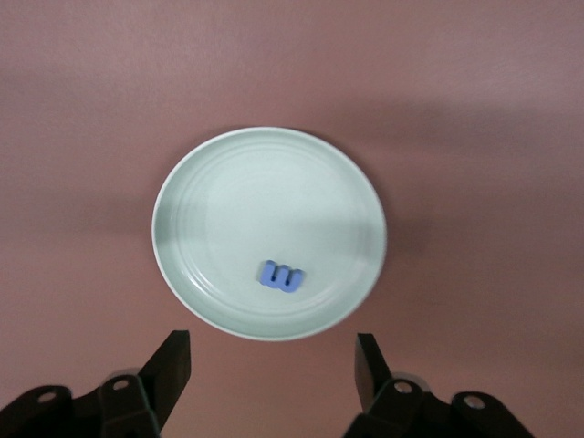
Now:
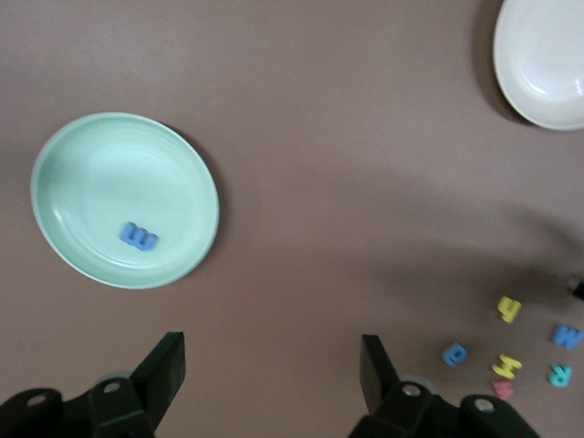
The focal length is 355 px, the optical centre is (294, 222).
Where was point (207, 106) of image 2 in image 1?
[350, 91]
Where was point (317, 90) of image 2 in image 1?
[509, 31]
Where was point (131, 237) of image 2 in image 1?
[273, 278]
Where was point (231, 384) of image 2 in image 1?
hidden
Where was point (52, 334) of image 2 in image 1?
[198, 393]
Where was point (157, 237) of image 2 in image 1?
[305, 273]
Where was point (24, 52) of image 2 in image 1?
[108, 74]
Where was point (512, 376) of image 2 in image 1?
out of view
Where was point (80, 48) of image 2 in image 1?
[174, 50]
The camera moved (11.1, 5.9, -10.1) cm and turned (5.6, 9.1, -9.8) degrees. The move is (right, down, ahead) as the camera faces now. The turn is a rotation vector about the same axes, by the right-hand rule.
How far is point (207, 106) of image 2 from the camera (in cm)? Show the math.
Same point in image 1: (350, 91)
Lens distortion: small
With the camera's turn undone = (350, 91) rotated by (-5.6, -9.1, 9.8) degrees = (310, 137)
Disparity in x = 310 - 207 = 103 px
Pixels from centre = 310 - 294 = 16 px
Depth = (focal length * move right - pixels from centre * move ahead) / disparity = (355 * 11.1 - 16 * (-10.1)) / 103 = (3940.5 - (-161.6)) / 103 = 4102.1 / 103 = 39.8 cm
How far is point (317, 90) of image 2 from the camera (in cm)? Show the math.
Same point in image 1: (509, 31)
Lens distortion: small
With the camera's turn undone = (509, 31) rotated by (-5.6, -9.1, 9.8) degrees = (454, 116)
Disparity in x = 454 - 317 = 137 px
Pixels from centre = 454 - 294 = 160 px
Depth = (focal length * move right - pixels from centre * move ahead) / disparity = (355 * 11.1 - 160 * (-10.1)) / 137 = (3940.5 - (-1616)) / 137 = 5556.5 / 137 = 40.6 cm
